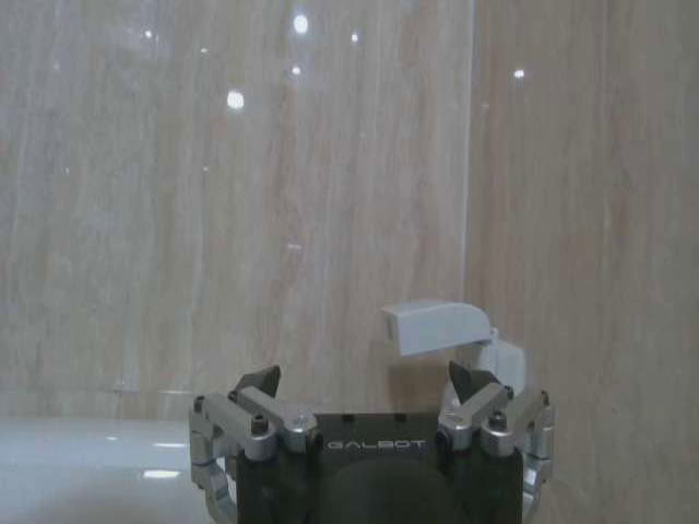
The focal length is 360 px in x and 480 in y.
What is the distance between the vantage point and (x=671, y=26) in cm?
28.8

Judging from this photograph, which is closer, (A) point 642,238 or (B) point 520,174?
(A) point 642,238

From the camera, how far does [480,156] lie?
0.519 meters

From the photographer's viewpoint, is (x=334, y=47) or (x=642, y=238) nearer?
(x=642, y=238)

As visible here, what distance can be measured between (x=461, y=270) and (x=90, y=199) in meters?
0.487

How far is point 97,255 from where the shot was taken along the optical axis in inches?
16.75

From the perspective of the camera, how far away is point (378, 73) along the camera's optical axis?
1.675 feet

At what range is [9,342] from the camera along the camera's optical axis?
40.5 centimetres

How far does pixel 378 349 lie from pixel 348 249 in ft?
0.348

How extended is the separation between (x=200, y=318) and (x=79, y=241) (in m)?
0.161

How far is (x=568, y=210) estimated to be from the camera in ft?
1.268

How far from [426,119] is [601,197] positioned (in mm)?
244

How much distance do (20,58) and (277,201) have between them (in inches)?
13.70

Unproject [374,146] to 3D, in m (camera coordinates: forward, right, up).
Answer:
(0.495, 0.026, 0.130)

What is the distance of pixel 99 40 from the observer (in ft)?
1.504

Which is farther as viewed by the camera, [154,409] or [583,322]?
[154,409]

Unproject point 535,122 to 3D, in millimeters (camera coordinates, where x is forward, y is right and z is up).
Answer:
(444, 228, 140)

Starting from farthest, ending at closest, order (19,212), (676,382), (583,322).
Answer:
(19,212) > (583,322) > (676,382)

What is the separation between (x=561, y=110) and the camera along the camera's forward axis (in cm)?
40.2

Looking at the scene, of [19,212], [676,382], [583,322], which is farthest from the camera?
[19,212]

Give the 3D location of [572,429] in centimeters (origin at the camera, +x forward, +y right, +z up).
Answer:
(36.9, 22.8, -12.5)

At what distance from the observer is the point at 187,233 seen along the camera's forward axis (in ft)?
1.456

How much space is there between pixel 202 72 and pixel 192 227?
0.162m
